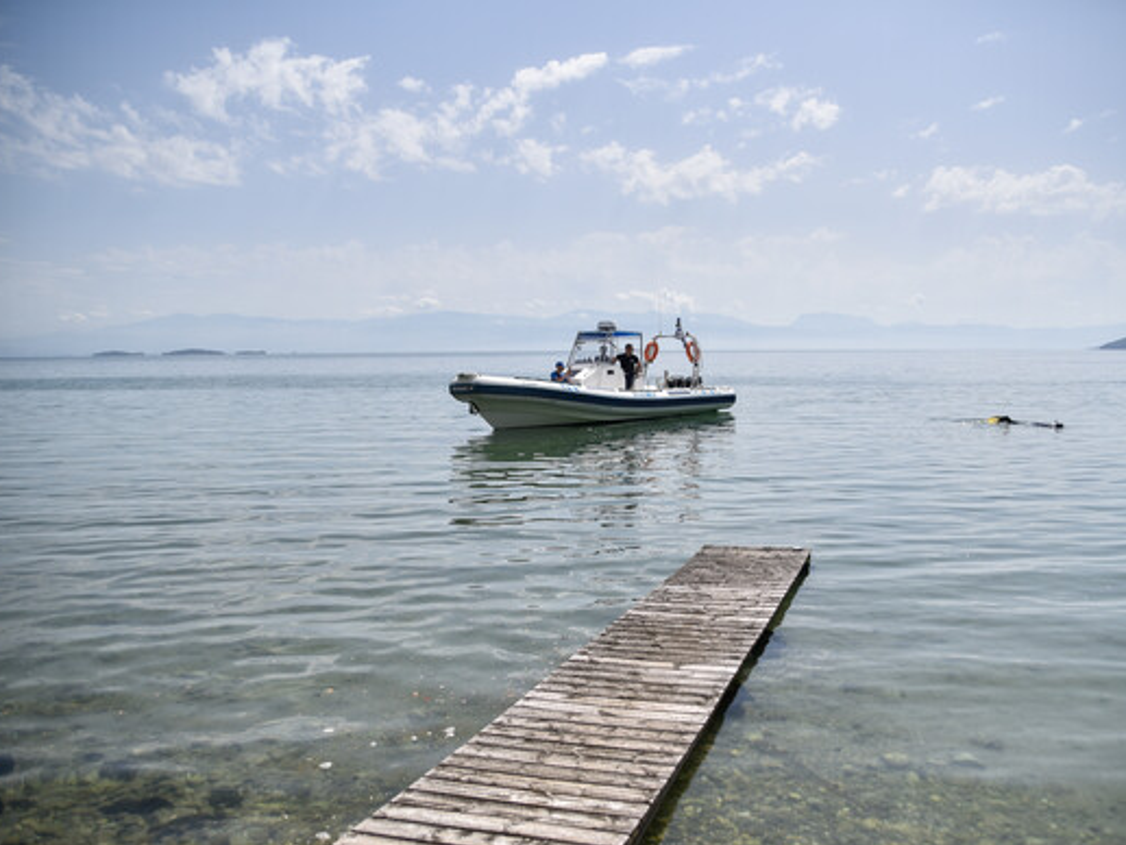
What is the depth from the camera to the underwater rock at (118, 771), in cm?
575.0
